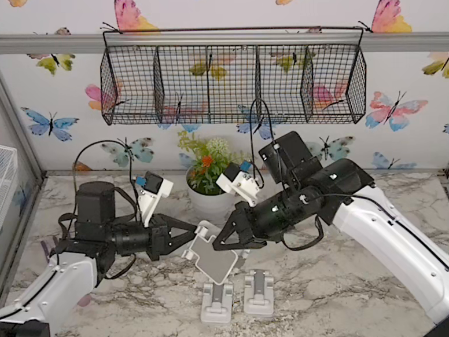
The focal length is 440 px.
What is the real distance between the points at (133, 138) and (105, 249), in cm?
57.3
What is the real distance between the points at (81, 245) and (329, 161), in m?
0.81
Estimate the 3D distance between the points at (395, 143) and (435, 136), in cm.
11.1
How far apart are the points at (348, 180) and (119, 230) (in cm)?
39.0
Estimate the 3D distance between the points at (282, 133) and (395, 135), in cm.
30.3
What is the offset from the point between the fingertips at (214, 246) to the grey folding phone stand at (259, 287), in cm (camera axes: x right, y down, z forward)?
9.5, 10.9, 22.8
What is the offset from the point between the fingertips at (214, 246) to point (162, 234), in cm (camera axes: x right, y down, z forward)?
-9.0, -2.0, -0.3
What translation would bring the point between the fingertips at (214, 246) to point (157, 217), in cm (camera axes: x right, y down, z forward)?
-10.5, -5.0, 3.3
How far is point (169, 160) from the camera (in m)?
1.25
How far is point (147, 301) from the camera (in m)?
0.98
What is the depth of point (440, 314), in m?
0.50
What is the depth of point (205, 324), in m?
0.94
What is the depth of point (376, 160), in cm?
125.2
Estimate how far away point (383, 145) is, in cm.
118.9
